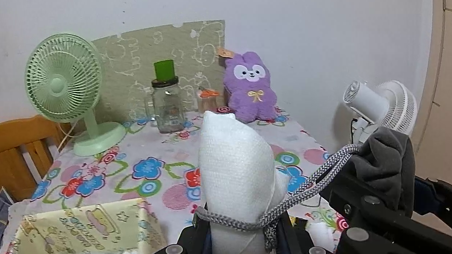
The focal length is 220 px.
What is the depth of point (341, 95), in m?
0.84
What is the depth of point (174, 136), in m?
0.56
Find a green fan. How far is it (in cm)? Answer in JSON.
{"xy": [64, 68], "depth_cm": 33.8}
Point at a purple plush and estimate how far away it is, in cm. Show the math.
Position in the image: (245, 80)
Endpoints: (229, 91), (269, 83)
Apparent size = sqrt((269 - 229)^2 + (91 - 83)^2) = 41 px
True size ≈ 11.8 cm
Distance = focal length * true size / apparent size = 220 * 11.8 / 41 = 63.3 cm
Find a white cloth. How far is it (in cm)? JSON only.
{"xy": [233, 154], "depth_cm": 9.6}
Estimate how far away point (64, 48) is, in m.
0.32
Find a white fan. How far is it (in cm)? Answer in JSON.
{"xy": [389, 105], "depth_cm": 66.3}
